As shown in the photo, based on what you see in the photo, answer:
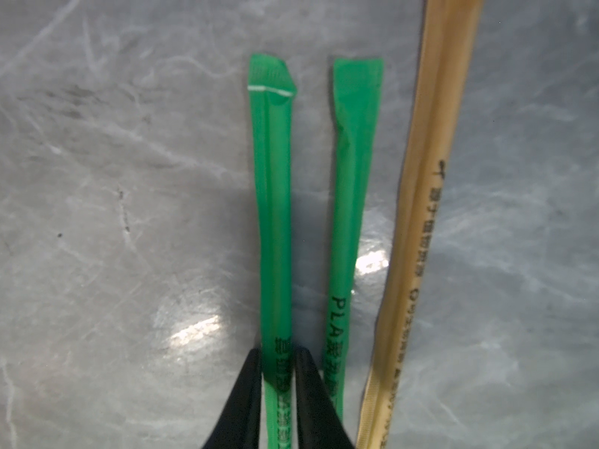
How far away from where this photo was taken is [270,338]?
0.090 metres

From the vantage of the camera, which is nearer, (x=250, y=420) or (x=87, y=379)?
(x=250, y=420)

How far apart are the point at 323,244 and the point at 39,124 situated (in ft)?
0.318

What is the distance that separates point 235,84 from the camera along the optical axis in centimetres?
7.2

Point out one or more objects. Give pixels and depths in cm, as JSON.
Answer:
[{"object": "green straw", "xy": [273, 214], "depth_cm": 8.0}, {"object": "tan straw", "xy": [427, 214], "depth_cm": 8.2}]

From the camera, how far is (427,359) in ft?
0.326

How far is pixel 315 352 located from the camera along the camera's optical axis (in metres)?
0.097

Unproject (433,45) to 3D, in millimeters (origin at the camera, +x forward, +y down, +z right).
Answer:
(72, -46, 37)

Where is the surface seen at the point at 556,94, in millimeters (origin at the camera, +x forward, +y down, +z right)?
(79, -35, 74)

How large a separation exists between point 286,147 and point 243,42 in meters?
0.030

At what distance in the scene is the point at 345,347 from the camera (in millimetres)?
95

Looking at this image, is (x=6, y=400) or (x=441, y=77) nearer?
(x=441, y=77)

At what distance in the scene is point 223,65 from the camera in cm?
7.1

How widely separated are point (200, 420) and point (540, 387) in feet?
0.438

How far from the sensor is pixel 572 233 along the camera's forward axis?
0.294 ft

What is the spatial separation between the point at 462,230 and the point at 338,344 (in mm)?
55

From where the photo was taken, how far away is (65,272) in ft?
0.275
